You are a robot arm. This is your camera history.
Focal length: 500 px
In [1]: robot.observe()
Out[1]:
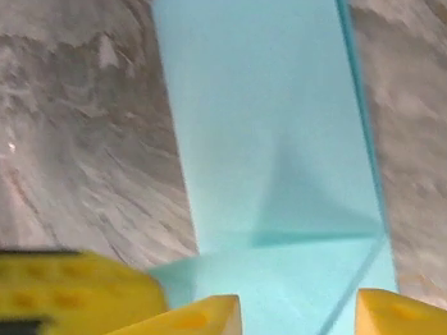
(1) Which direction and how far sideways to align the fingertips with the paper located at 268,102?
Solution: 1 centimeter left
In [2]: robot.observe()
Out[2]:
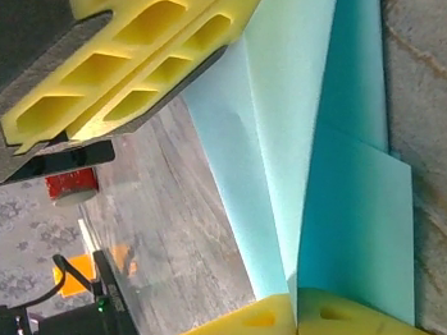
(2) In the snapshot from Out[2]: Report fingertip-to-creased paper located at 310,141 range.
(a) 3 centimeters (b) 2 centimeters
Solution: a
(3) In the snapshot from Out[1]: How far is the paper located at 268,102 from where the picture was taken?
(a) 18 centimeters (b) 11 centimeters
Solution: a
